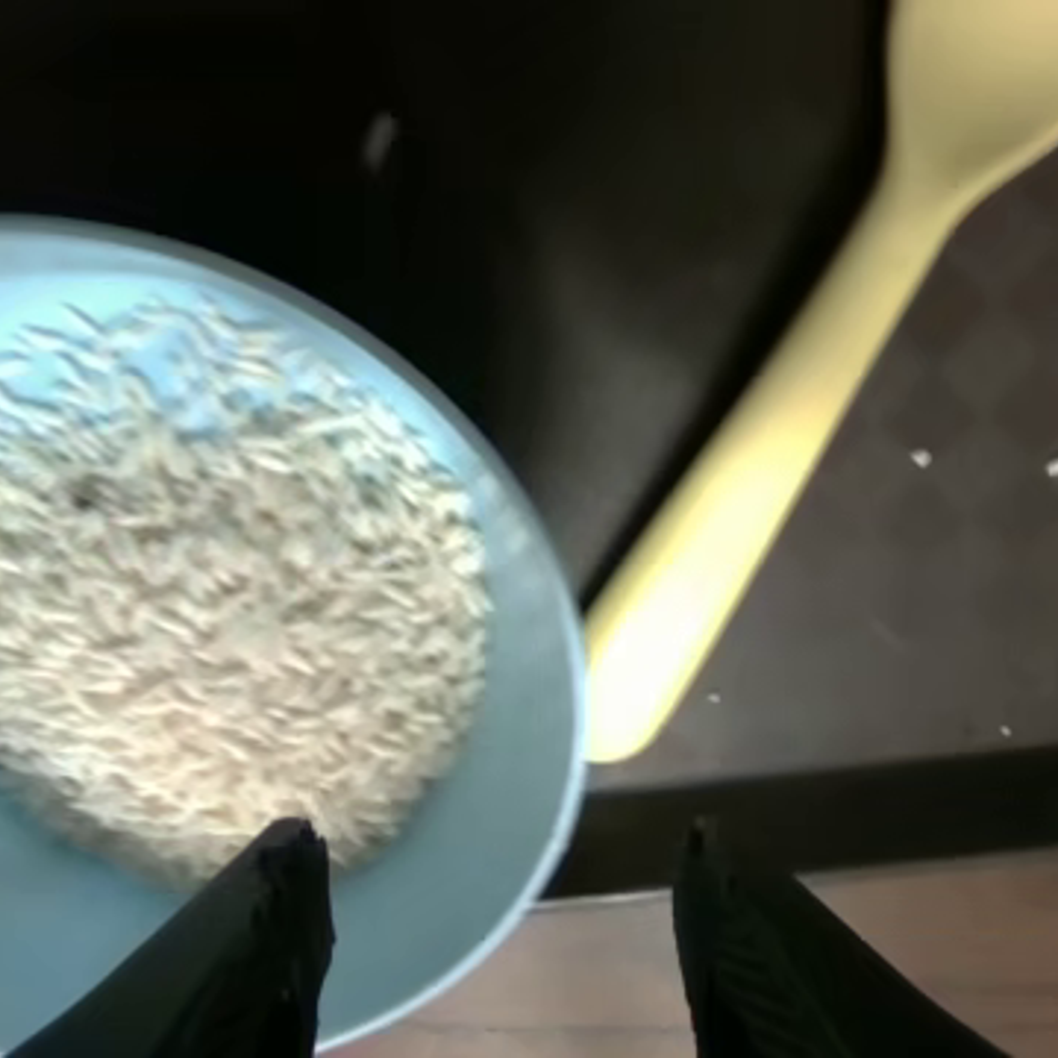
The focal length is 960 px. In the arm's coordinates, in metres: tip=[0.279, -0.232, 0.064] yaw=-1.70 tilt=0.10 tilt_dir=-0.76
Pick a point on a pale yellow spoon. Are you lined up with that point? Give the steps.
Pale yellow spoon: pixel (1003, 63)
Spot straight below the gripper: (466, 637)
Gap right in the picture ≈ 0.068 m
Gap up in the picture ≈ 0.078 m
Picture right, in the arm's axes = (cos(yaw), sin(yaw)) = (cos(-1.70), sin(-1.70)) = (-0.129, -0.992)
Picture up, in the arm's axes = (-sin(yaw), cos(yaw)) = (0.992, -0.129)
Move = gap right * picture right + gap up * picture up = 0.068 * (-0.129, -0.992) + 0.078 * (0.992, -0.129) = (0.069, -0.078) m
Goal = tip + move = (0.279, -0.232) + (0.069, -0.078) = (0.348, -0.310) m
Length of the move = sqrt(0.069^2 + (-0.078)^2) = 0.104 m
Lined up (within 0.02 m)? 0.104 >= 0.02, so no
